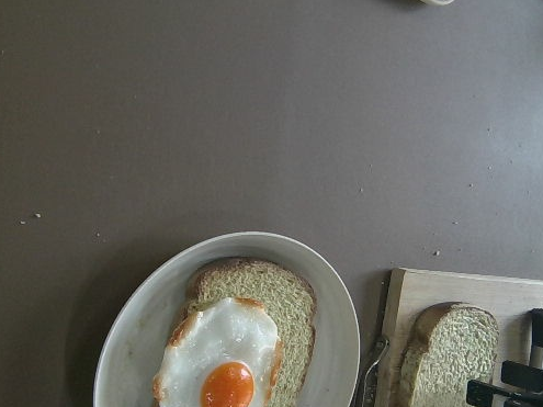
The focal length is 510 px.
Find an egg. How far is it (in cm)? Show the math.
Position in the image: (215, 377)
Endpoints: (159, 403), (280, 343)
Size in pixels = √((280 − 159)² + (403 − 343)²) = 135 px
True size ≈ 8.8 cm
Depth = focal length × true size / size in pixels = 510 × 8.8 / 135 = 33.2 cm
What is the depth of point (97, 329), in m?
0.315
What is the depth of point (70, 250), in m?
0.303
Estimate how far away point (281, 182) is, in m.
0.375
